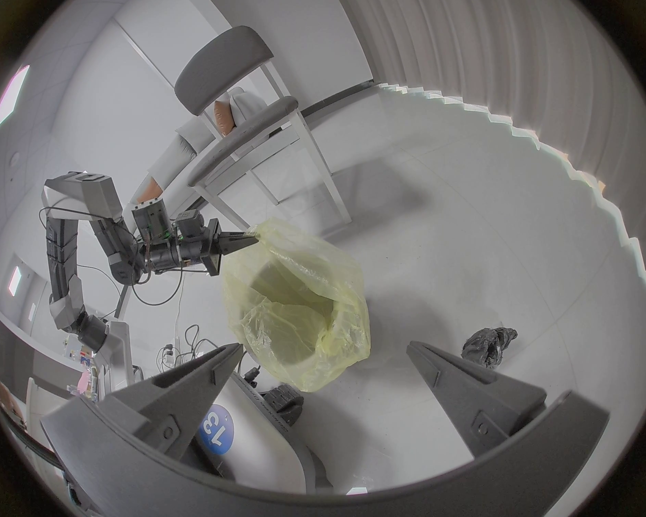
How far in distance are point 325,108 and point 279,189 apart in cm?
151.7

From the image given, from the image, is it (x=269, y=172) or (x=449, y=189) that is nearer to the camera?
(x=449, y=189)

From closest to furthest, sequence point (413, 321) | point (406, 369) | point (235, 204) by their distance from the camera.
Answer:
point (406, 369), point (413, 321), point (235, 204)

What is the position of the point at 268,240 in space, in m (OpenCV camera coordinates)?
(-0.090, -0.030, 0.284)

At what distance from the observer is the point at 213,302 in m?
0.78

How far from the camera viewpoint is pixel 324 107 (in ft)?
5.73

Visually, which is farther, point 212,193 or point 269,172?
point 269,172

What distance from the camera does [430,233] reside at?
1.615 feet

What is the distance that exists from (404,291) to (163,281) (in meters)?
1.81

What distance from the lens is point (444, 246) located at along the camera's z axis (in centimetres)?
45.6

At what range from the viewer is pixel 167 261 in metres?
0.24

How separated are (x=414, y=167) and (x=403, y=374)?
2.470 ft

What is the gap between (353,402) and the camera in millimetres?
362

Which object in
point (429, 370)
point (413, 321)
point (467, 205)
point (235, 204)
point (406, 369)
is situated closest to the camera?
point (429, 370)

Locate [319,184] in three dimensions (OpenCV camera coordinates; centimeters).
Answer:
(-1.6, -37.7, 87.1)

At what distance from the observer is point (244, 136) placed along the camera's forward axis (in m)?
0.34

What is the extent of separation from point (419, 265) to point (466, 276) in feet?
0.45

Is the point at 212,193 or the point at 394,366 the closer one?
the point at 394,366

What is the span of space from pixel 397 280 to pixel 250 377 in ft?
1.59

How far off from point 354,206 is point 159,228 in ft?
2.06

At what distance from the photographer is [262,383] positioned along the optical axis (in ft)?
1.57

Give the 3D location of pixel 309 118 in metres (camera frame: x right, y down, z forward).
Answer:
(-0.151, -1.580, 1.691)

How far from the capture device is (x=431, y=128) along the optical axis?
74.8cm
